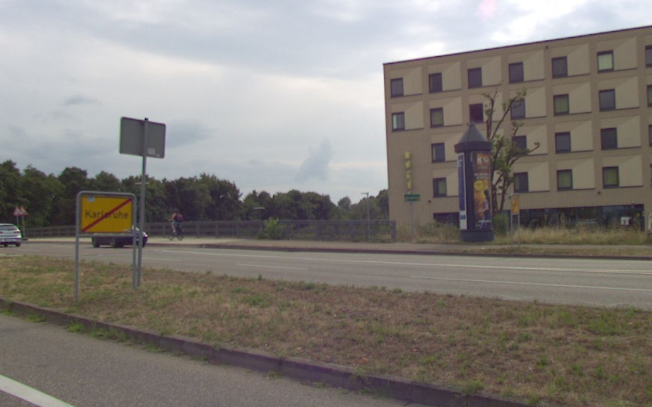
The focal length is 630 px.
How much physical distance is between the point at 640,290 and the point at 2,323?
10023mm

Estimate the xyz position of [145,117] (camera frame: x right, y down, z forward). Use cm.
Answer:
(-304, -141, 1057)

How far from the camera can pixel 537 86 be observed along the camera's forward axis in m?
47.9

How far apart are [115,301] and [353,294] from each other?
3.79 meters

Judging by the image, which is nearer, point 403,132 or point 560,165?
point 560,165

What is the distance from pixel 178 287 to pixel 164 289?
0.94 ft

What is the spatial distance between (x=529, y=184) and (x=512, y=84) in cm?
761

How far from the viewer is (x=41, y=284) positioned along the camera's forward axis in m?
12.2

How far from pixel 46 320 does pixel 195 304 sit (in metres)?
2.48

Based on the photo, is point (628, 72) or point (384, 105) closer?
point (628, 72)

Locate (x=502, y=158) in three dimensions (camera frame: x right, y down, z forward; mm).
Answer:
(9304, -2292, 33419)

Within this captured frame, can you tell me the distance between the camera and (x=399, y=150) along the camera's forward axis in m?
51.8

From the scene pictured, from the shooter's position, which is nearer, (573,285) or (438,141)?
(573,285)

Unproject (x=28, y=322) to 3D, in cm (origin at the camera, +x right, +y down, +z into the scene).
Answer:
(-452, 175, 950)

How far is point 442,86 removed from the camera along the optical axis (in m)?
50.7

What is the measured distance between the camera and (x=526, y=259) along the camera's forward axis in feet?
67.0

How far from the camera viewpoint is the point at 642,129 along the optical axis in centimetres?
4514

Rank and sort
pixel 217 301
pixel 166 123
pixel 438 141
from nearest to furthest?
pixel 217 301 < pixel 166 123 < pixel 438 141

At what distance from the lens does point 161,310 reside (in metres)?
8.91

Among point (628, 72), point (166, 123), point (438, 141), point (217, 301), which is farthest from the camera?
point (438, 141)

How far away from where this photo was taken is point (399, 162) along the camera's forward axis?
51.8 meters

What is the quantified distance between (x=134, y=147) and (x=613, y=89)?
4332 cm

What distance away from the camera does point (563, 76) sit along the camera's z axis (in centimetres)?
4731
